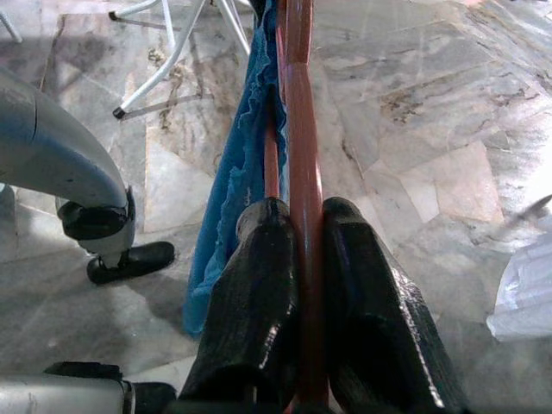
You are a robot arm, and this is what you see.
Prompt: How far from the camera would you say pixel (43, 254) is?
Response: 75.8 centimeters

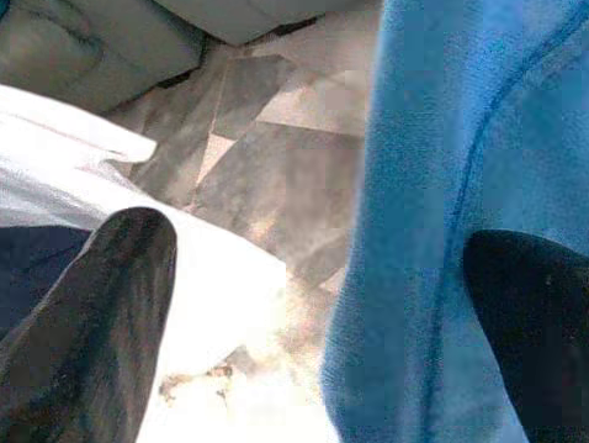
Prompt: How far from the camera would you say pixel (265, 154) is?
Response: 105.7 centimeters

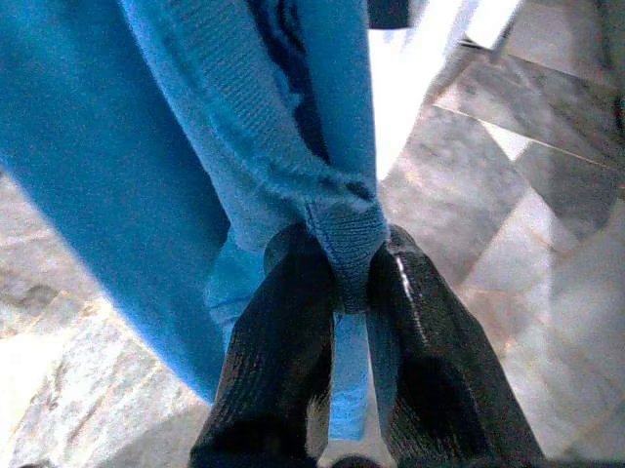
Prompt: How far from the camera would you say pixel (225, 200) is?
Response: 8.5 centimeters

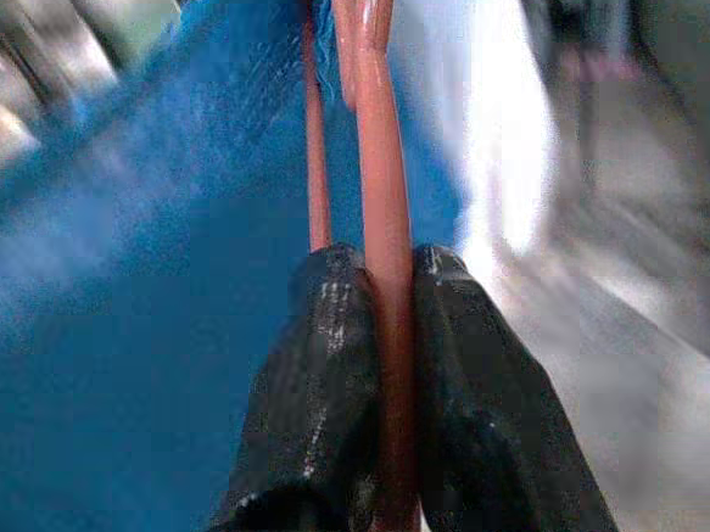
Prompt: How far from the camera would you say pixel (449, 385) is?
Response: 6.2 centimeters

